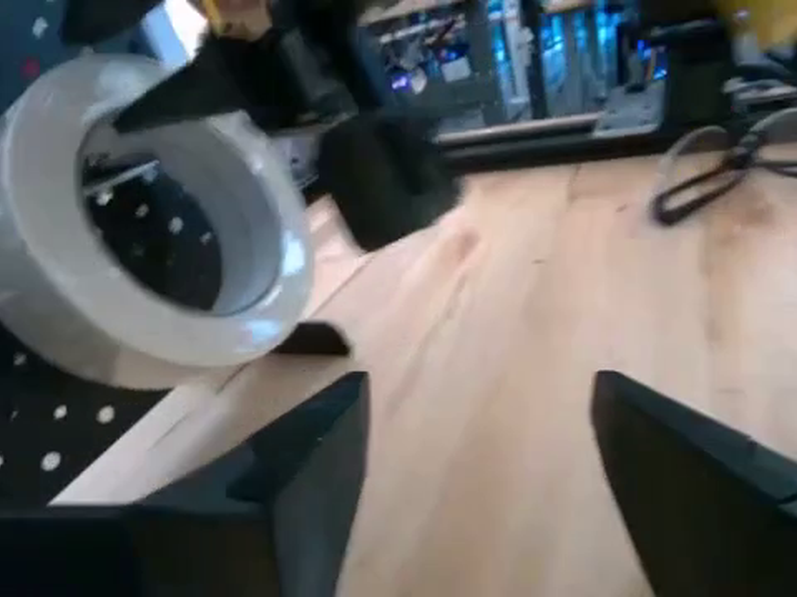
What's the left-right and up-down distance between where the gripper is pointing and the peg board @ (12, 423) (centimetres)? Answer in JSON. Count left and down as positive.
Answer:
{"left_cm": 16.5, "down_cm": 5.1}
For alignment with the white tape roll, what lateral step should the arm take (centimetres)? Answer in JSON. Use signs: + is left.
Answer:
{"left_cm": 11.0}
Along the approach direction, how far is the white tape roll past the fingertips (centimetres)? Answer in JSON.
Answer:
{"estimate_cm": 4.5}
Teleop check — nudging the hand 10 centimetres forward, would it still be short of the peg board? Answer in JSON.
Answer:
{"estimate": false}
